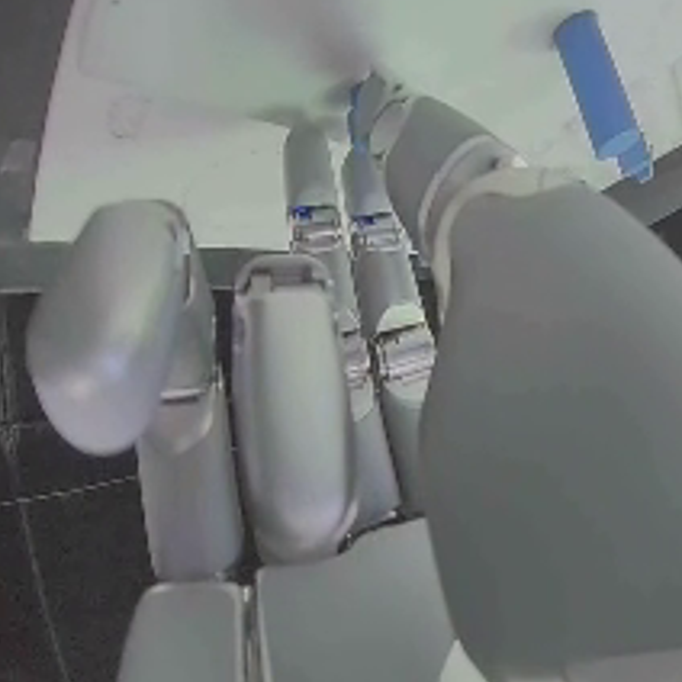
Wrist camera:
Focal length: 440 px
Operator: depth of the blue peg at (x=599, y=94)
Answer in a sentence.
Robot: From where the picture was taken, the blue peg at (x=599, y=94) is about 0.104 m away.
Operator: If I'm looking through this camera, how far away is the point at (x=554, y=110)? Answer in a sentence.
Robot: The camera sees the point at (x=554, y=110) at a depth of 0.184 m.
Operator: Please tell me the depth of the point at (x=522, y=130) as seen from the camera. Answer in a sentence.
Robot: In camera coordinates, the point at (x=522, y=130) has a depth of 0.198 m.
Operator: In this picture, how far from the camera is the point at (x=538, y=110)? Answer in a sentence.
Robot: The point at (x=538, y=110) is at a depth of 0.183 m.
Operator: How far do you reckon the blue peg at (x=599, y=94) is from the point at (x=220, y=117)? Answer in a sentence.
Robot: The real-world distance between the blue peg at (x=599, y=94) and the point at (x=220, y=117) is approximately 0.128 m.
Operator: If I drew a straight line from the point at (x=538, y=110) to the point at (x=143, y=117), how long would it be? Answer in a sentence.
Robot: The distance of the point at (x=538, y=110) from the point at (x=143, y=117) is about 0.173 m.
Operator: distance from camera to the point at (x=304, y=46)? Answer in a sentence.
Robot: In camera coordinates, the point at (x=304, y=46) has a depth of 0.124 m.
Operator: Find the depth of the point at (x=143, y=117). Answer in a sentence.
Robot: The point at (x=143, y=117) appears at a camera distance of 0.139 m.
